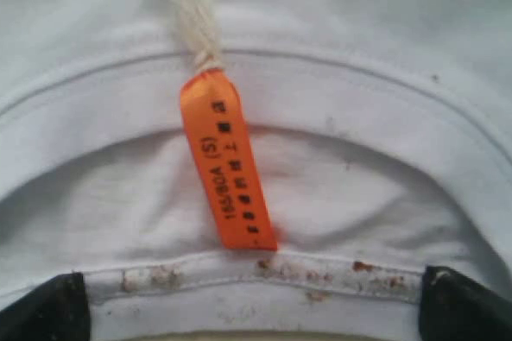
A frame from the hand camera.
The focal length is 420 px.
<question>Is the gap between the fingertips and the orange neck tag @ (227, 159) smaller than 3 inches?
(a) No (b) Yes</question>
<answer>(b)</answer>
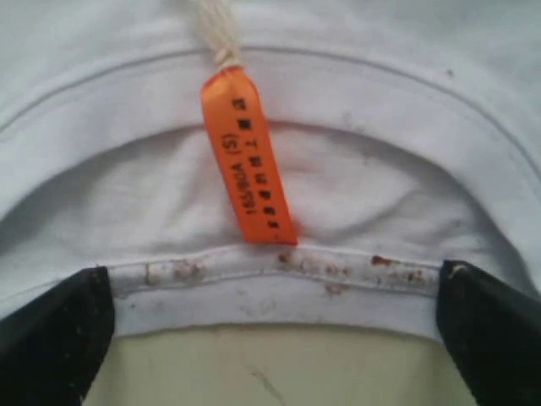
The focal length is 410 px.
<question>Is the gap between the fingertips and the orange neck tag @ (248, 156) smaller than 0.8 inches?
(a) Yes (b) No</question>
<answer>(b)</answer>
